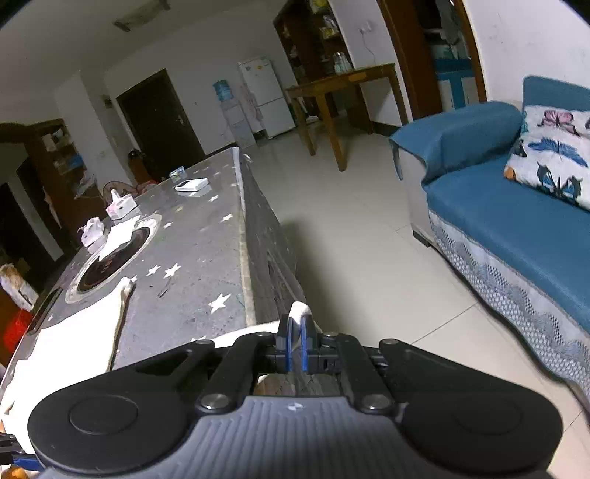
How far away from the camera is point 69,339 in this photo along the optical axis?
0.299 metres

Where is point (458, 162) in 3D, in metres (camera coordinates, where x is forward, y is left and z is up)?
(0.847, -0.609, 0.345)

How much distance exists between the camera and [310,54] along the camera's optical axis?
3452mm

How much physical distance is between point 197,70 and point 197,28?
0.850 metres

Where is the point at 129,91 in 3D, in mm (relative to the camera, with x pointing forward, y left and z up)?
(3530, 2904, 2878)

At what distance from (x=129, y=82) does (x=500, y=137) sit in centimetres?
522.8

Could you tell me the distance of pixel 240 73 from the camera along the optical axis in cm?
370.4

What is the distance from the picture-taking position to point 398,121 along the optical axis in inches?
88.05

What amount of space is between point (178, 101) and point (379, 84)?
137.97 inches

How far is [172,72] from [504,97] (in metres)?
4.774

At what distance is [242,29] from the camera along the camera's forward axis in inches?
137.18

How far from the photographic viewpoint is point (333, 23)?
2259 millimetres

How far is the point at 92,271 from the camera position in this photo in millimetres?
539

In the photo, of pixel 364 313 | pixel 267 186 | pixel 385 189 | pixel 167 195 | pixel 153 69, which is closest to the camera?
pixel 167 195

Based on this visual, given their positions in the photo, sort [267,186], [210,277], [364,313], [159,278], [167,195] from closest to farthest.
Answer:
[210,277]
[159,278]
[167,195]
[364,313]
[267,186]

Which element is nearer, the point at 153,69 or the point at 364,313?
the point at 364,313

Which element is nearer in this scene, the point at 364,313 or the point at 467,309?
the point at 467,309

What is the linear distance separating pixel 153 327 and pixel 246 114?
187.75 inches

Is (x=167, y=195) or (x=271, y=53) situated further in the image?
(x=271, y=53)

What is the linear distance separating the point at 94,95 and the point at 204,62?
6.398ft

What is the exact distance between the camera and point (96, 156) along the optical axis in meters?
3.227

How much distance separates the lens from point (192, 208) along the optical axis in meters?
0.552

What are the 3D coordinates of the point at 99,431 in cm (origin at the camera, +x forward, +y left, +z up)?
(3.6, 4.0, -3.6)
